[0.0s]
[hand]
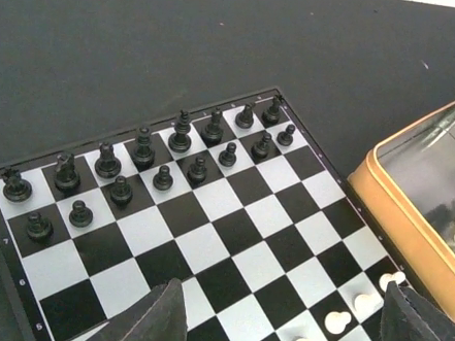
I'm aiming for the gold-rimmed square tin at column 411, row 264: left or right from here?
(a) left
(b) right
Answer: (b)
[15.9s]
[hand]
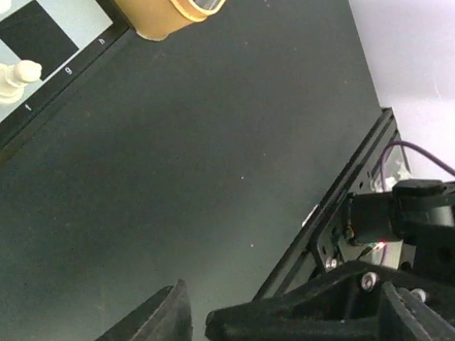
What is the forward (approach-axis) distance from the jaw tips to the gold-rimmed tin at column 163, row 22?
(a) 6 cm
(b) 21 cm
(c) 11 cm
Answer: (b)
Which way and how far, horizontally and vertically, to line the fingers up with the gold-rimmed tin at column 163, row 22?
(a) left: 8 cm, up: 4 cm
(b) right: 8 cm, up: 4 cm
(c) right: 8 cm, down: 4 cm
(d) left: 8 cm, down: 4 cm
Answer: (a)
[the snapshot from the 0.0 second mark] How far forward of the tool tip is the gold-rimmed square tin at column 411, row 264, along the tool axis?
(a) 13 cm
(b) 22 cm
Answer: (b)
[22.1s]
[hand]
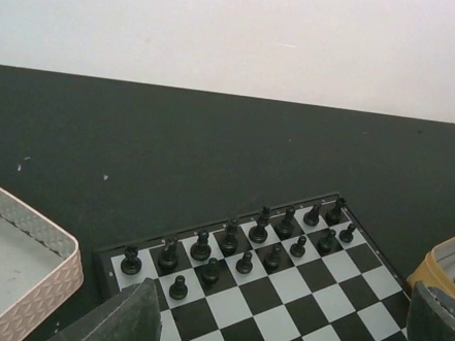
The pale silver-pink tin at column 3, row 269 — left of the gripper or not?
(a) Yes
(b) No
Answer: (a)
